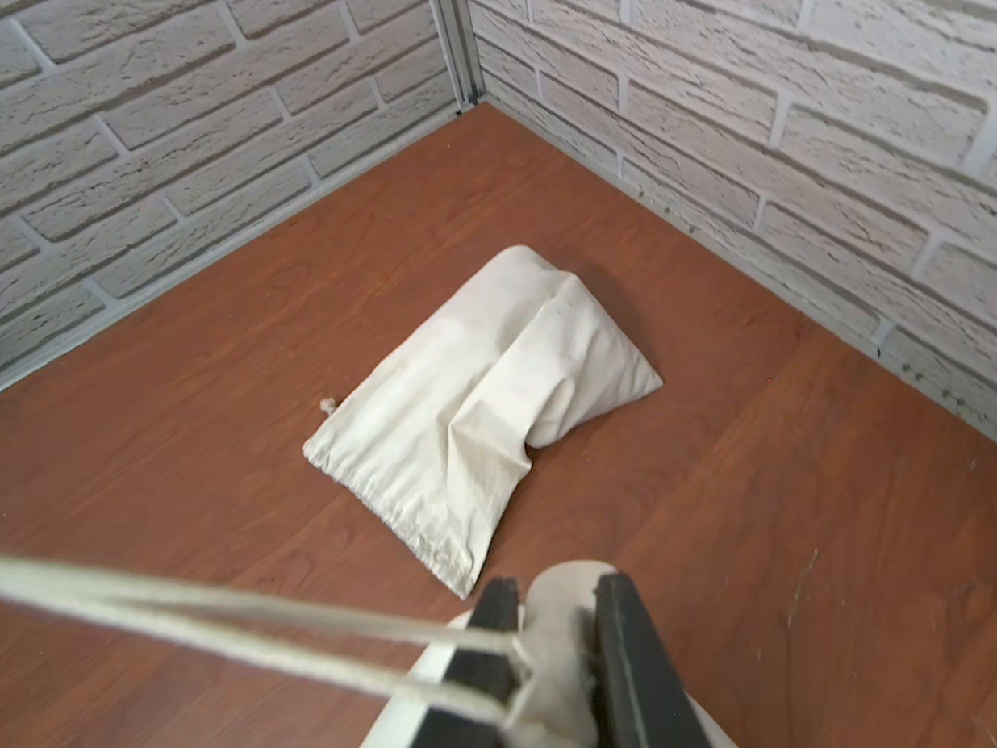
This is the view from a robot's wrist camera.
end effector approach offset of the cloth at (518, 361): 28cm
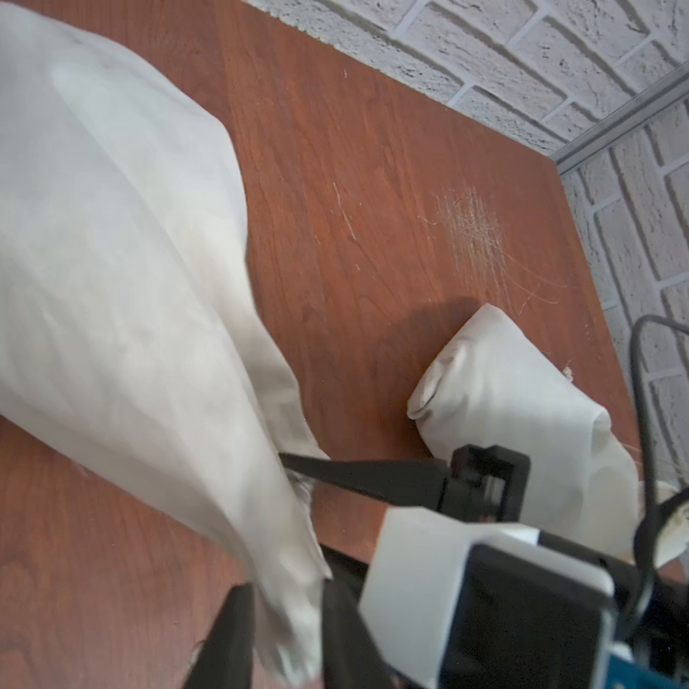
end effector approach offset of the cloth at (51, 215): 6cm
